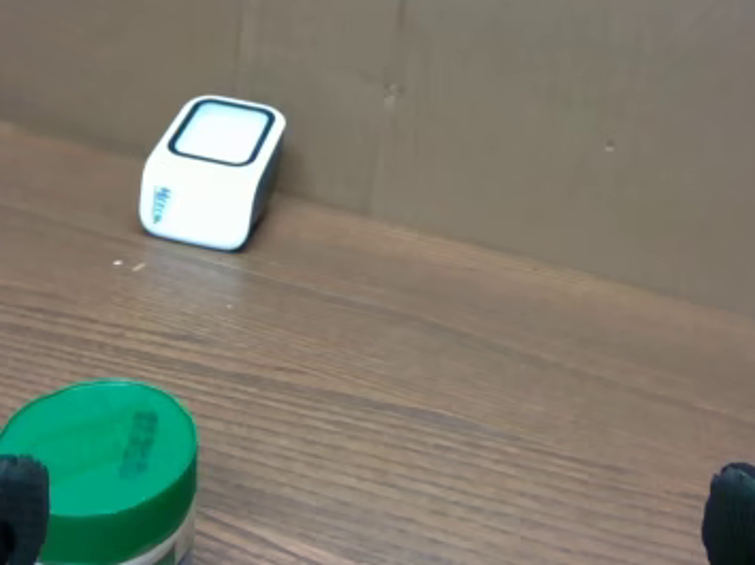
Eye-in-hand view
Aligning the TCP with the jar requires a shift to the left.
